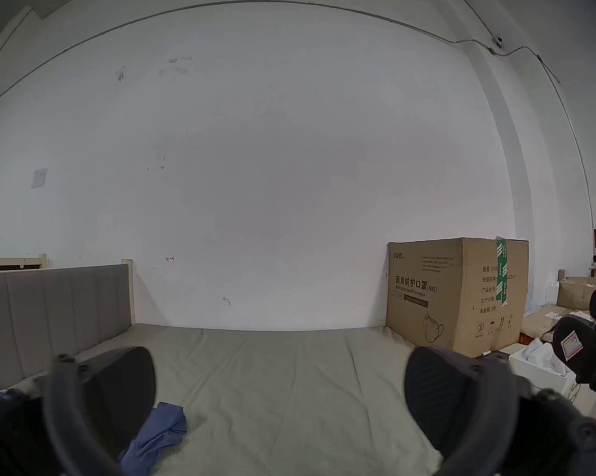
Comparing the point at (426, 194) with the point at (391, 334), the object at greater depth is the point at (426, 194).
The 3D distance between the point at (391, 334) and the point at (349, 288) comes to 35.3 centimeters.
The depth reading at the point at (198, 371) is 68.1 centimeters.
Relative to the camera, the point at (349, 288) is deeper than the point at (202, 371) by 59.6 centimeters.
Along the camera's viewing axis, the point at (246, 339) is 104.7 centimeters out.
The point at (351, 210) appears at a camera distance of 131.0 centimeters.
